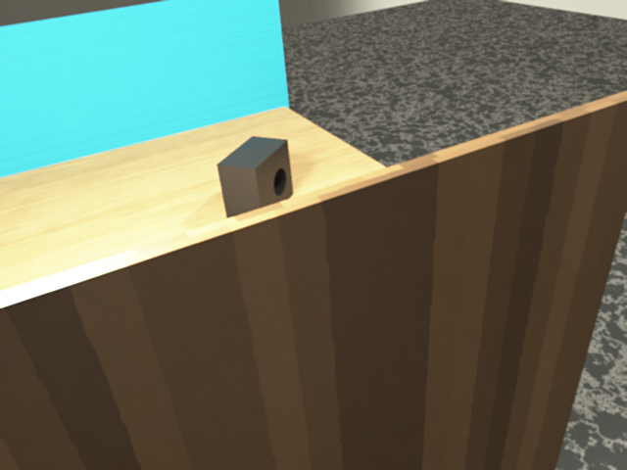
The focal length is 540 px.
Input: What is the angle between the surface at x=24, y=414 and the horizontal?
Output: 90°
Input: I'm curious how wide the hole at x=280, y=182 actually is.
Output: 5 cm
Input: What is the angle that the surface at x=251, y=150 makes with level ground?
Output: 0°
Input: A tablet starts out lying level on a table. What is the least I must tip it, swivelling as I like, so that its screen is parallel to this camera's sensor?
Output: 58°
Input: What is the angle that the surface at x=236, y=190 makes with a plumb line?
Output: 0°
